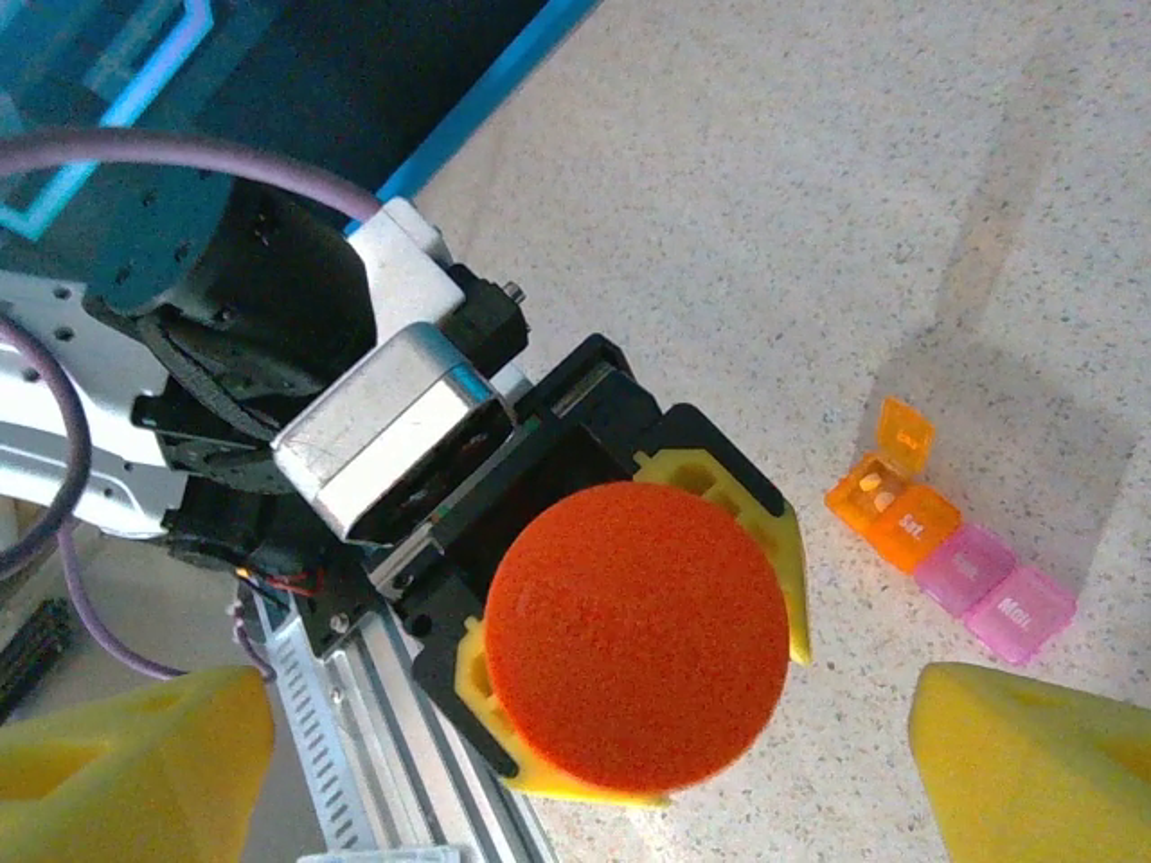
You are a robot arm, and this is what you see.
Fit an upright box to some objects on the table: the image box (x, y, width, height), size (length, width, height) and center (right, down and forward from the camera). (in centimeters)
orange pill box: [825, 397, 137, 177]; [5.8, 5.8, 5.0]; [16.1, 3.0, 34.5] cm

